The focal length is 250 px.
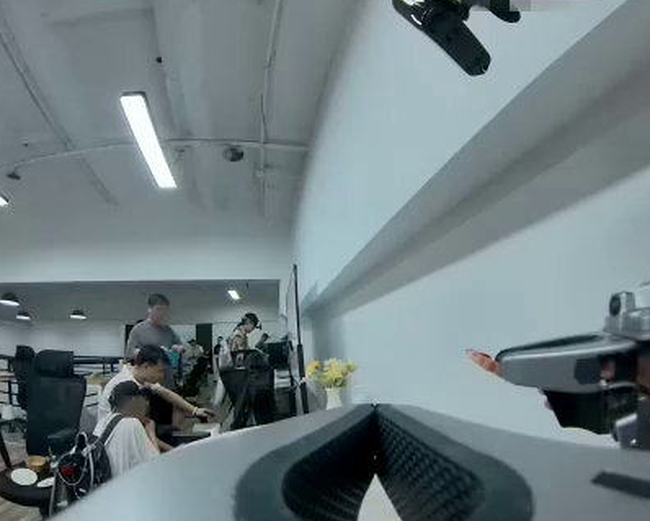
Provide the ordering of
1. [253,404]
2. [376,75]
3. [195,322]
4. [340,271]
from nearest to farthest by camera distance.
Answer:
[376,75] < [340,271] < [253,404] < [195,322]

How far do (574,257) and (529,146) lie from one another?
0.27 meters

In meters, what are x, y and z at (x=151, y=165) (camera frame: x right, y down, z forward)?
(-1.675, -0.912, 2.135)

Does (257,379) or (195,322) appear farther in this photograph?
(195,322)

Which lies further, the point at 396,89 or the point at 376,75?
the point at 376,75

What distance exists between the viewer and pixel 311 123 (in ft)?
7.30

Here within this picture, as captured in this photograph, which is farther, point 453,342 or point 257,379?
point 257,379

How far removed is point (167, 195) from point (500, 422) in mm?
4376

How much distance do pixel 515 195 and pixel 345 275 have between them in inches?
36.54

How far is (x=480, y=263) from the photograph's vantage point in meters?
0.57

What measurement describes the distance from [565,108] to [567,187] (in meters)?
0.16

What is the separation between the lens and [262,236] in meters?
3.79

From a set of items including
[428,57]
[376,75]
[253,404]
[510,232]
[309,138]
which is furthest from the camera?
[309,138]

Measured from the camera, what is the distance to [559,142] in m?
0.35

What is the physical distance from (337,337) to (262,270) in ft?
6.82

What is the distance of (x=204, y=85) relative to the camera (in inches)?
75.22

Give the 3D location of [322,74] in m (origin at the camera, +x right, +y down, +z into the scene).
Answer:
(-0.068, -1.483, 1.752)

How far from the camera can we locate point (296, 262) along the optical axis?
305.2cm

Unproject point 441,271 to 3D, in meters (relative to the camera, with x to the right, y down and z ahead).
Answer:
(0.370, 0.033, 0.726)

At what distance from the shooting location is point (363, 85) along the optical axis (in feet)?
3.37

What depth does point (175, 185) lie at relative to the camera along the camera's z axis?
2.47 metres

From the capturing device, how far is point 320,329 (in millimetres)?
2431

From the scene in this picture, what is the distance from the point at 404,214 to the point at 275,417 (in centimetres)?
198.4
